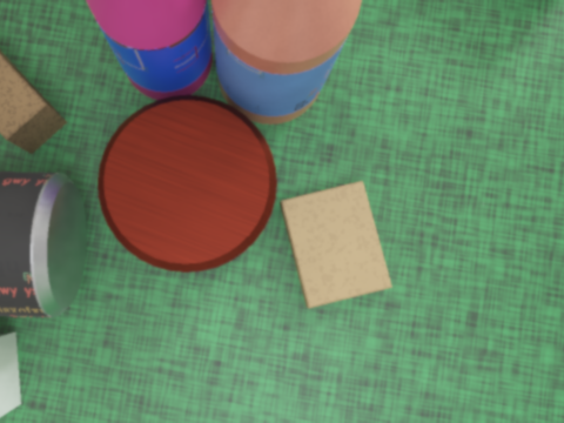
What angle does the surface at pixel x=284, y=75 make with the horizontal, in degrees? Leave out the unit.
90
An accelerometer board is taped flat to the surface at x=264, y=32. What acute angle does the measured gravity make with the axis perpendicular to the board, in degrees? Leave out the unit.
57
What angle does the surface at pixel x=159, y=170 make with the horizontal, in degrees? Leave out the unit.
0
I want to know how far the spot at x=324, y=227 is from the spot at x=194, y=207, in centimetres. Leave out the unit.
7.0
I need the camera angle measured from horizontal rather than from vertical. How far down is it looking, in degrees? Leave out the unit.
82
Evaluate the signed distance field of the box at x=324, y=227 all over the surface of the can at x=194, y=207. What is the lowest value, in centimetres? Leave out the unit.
0.4
